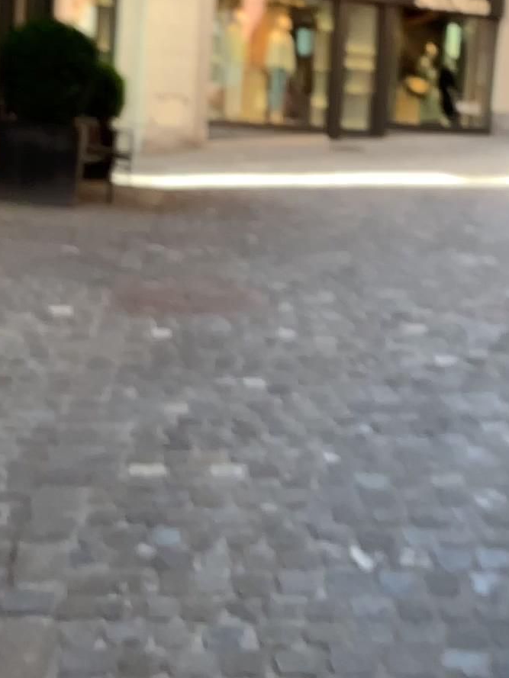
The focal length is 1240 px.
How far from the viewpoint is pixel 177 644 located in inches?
103

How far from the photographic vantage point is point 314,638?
2.65 meters

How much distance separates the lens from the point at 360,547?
3028mm

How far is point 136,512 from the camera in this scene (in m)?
3.18

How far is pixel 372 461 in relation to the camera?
11.5 feet

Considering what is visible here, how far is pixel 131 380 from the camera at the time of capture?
4179 mm

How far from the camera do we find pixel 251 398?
403 cm

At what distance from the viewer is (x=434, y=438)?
12.1 feet
